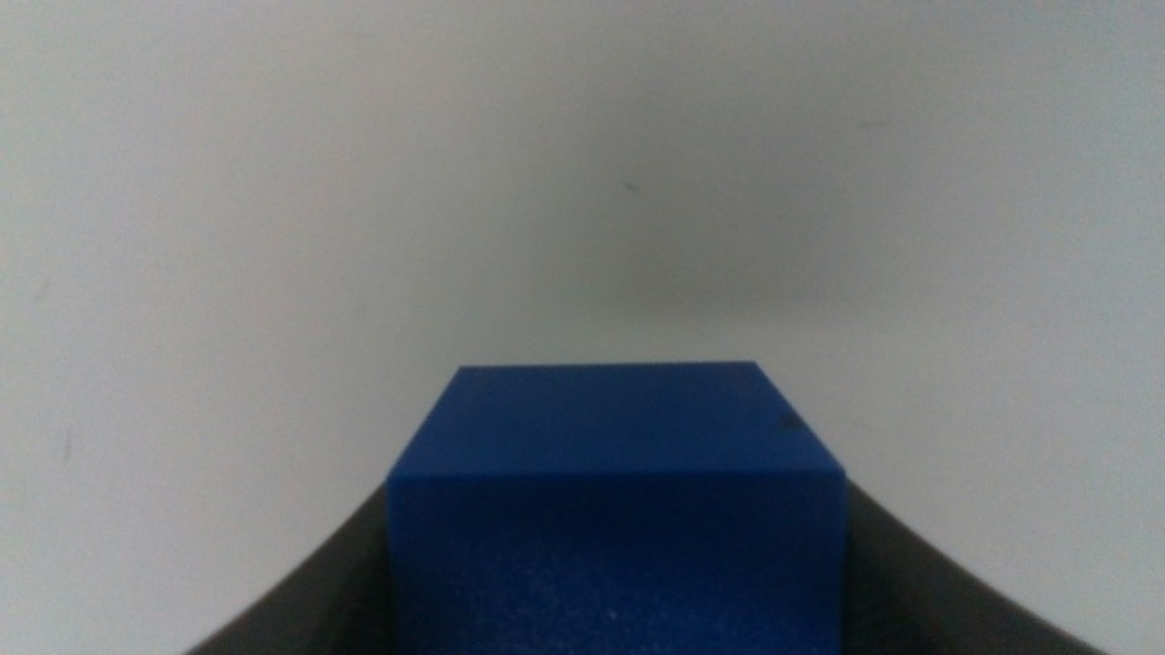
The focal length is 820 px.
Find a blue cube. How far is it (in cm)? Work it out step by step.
Position in the image: (616, 492)
Edges: (388, 508), (843, 508)
Apparent size = 843 - 388 = 455 px
Physical size ≈ 5.5 cm
Distance = focal length · physical size / apparent size = 820 · 5.5 / 455 = 9.9 cm
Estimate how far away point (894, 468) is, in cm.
21.2
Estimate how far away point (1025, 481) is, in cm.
21.4
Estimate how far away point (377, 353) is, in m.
0.20
